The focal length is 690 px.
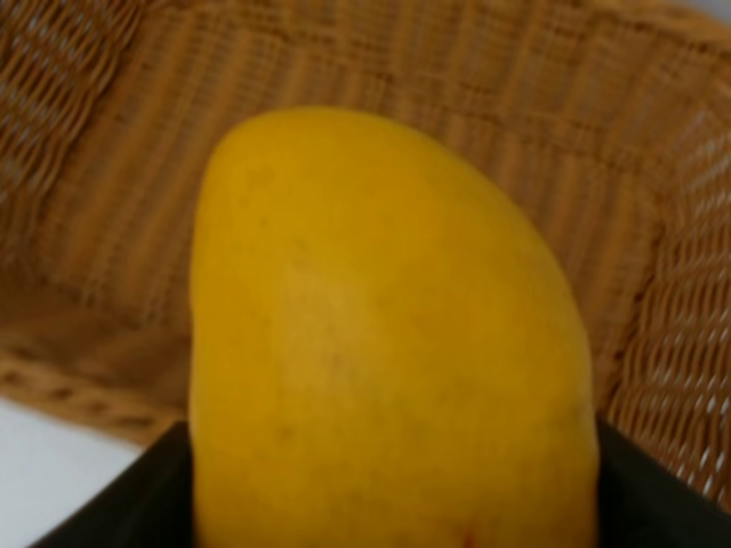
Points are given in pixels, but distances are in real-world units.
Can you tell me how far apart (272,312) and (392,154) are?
0.028 metres

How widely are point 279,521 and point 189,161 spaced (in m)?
0.246

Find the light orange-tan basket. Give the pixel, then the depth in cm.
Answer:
(343, 67), 32.3 cm

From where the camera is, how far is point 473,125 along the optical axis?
323mm

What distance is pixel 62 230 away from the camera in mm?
294

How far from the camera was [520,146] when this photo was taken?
322 millimetres

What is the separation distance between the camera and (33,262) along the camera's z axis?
28.9 cm

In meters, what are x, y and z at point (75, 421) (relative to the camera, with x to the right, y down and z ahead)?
(-0.089, 0.044, 0.214)

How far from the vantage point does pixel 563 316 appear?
0.097m

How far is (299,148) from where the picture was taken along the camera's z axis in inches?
3.81

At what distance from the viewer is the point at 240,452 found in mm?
88

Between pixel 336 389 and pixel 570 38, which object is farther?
pixel 570 38

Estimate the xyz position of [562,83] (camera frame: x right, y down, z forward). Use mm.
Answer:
(84, -84, 305)

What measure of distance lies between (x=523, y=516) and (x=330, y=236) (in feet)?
0.142

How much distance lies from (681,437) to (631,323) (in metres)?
0.061

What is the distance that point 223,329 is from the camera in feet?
0.304

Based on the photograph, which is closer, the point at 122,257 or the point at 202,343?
the point at 202,343

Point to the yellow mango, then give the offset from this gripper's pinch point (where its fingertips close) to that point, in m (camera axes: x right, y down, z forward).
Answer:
[388,331], offset (0.000, -0.023, -0.035)
